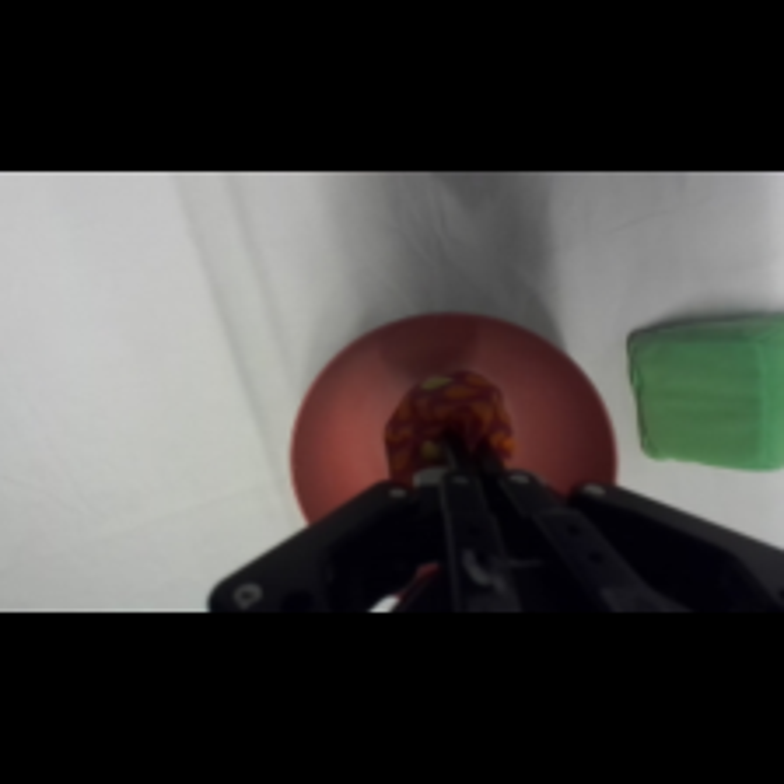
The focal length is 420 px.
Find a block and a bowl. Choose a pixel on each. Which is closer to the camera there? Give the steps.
Block: at (708, 390), depth ~ 22.5 cm
Bowl: at (351, 439), depth ~ 28.3 cm
Comparison: 22.5 < 28.3
Closer: block
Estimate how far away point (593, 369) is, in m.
0.262
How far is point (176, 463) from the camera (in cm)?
31.8
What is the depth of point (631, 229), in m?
0.239
